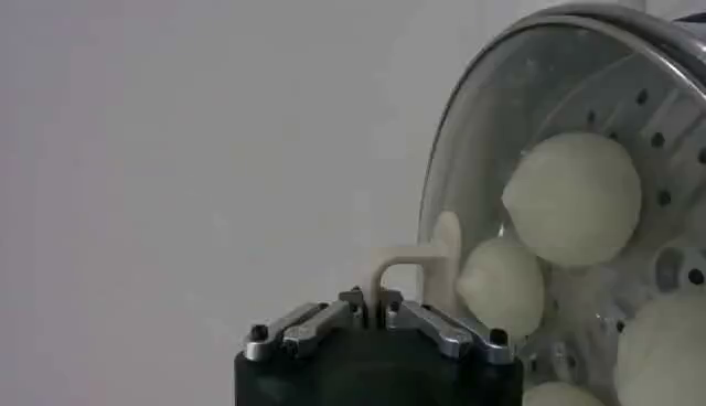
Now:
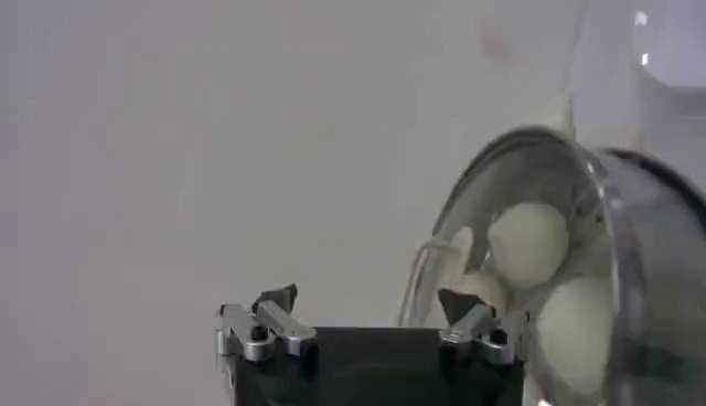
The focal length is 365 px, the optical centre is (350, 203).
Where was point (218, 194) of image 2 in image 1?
[164, 199]
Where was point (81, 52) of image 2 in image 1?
out of view
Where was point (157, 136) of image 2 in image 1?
[59, 155]
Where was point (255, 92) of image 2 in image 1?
[148, 52]
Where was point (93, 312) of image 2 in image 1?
[96, 364]
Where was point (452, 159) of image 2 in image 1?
[441, 49]
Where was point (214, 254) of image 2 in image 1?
[191, 266]
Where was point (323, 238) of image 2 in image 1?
[309, 207]
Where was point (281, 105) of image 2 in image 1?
[189, 58]
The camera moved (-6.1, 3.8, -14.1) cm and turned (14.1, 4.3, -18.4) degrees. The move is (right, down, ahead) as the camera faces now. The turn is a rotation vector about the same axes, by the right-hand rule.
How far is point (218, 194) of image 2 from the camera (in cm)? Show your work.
In image 1: (164, 199)
Lens distortion: small
With the camera's turn undone = (164, 199) rotated by (-14.1, -4.3, 18.4) degrees = (124, 224)
Disparity in x = 124 - 218 = -94 px
Pixels from centre = 124 - 350 = -226 px
Depth = (focal length × move right - pixels from centre × move ahead) / disparity = (365 × (-6.1) - (-226) × (-14.1)) / (-94) = (-2226.5 - 3186.6) / (-94) = -5413.1 / (-94) = 57.6 cm
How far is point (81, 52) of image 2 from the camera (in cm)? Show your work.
In image 1: out of view, so can't triangulate
Estimated depth ≈ 54.6 cm
